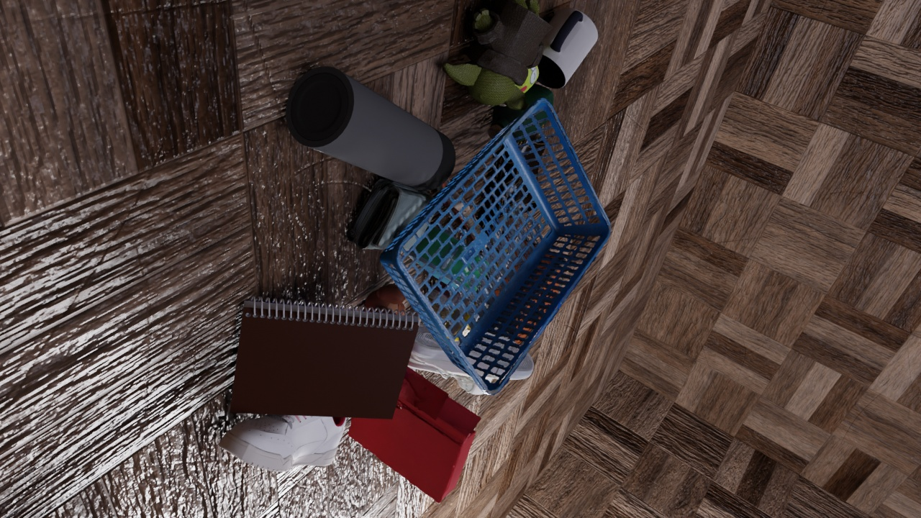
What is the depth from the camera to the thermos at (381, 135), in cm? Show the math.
Opposite edges: (291, 89), (444, 181)
True size across the line of sight ≈ 20.6 cm
Size in pixels = √((444 − 291)² + (181 − 89)²) = 179 px
Focal length ≈ 660 px
Distance = focal length × true size ÷ size in pixels = 660 × 20.6 ÷ 179 = 76.0 cm
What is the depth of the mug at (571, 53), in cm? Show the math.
Opposite edges: (580, 10), (553, 89)
True size across the line of sight ≈ 12.9 cm
Size in pixels = √((580 − 553)² + (89 − 10)²) = 83 px
Distance = focal length × true size ÷ size in pixels = 660 × 12.9 ÷ 83 = 102.6 cm
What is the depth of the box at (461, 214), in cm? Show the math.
Opposite edges: (458, 173), (458, 240)
True size across the line of sight ≈ 10.5 cm
Size in pixels = 240 − 173 = 67 px
Distance = focal length × true size ÷ size in pixels = 660 × 10.5 ÷ 67 = 103.4 cm
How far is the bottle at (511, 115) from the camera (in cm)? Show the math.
Opposite edges: (487, 130), (553, 94)
True size across the line of sight ≈ 11.9 cm
Size in pixels = √((553 − 487)² + (130 − 94)²) = 75 px
Distance = focal length × true size ÷ size in pixels = 660 × 11.9 ÷ 75 = 104.7 cm
